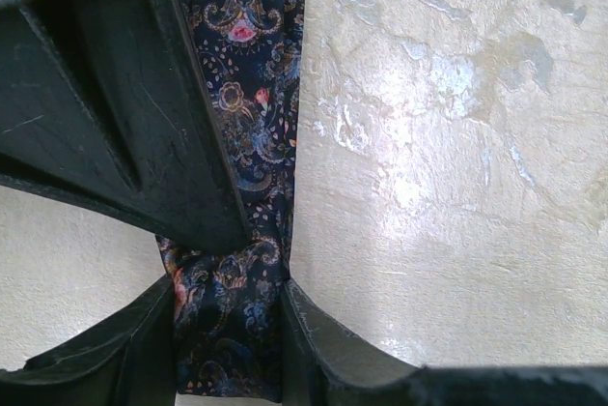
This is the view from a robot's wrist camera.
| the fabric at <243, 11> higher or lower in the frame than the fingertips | higher |
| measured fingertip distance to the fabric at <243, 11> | 0.094 m |
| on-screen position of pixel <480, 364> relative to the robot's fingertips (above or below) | below |
